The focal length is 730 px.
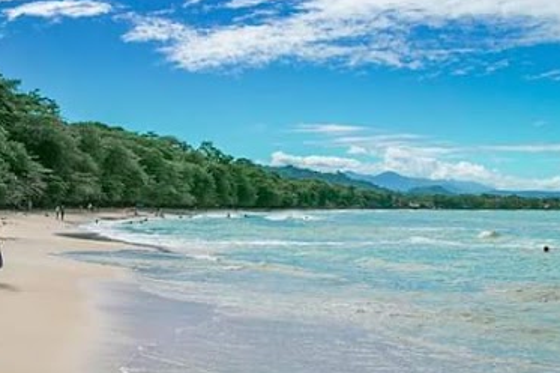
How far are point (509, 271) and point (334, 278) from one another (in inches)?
365

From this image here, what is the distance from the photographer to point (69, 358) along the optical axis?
27.3ft

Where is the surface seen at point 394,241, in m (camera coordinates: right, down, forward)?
(7.35, 3.60, 48.30)

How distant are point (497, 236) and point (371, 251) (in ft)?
85.8

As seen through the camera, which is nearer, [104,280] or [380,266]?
[104,280]

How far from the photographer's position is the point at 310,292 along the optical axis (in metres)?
17.2

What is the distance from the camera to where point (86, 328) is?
1042 cm

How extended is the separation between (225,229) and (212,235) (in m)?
11.1

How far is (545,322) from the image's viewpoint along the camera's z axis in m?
14.2

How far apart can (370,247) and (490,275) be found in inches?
608

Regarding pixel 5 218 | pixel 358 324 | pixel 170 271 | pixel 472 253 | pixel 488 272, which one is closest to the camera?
pixel 358 324

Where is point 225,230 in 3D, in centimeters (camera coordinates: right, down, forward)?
(-405, 332, 5461)

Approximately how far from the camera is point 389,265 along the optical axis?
27.7 meters

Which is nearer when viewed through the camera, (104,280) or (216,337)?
(216,337)

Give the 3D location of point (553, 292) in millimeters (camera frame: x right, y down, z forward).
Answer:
(7136, 2807, 19879)

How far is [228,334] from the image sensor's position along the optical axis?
421 inches

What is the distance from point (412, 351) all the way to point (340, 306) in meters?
4.71

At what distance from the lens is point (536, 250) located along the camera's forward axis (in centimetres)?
4274

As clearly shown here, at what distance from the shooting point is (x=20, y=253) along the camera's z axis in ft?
76.0

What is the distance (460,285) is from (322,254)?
11.2 m

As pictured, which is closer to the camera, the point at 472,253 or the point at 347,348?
the point at 347,348

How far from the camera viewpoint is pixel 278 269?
23.1m

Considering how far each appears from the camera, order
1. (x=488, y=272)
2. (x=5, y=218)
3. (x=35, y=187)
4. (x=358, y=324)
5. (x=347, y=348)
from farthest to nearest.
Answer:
1. (x=35, y=187)
2. (x=5, y=218)
3. (x=488, y=272)
4. (x=358, y=324)
5. (x=347, y=348)
